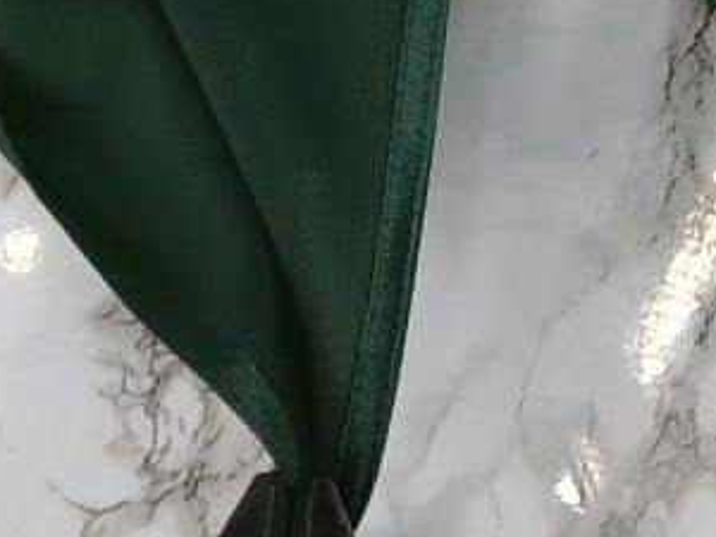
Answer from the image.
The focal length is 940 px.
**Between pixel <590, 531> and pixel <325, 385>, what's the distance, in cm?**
13.2

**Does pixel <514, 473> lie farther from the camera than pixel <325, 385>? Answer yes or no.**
yes

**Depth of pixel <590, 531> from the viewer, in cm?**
26.1

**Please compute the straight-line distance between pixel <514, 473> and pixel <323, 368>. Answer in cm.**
11.7

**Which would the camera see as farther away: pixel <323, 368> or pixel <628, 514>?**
pixel <628, 514>

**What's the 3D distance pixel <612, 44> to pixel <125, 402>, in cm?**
16.6

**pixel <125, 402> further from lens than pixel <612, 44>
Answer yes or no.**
yes

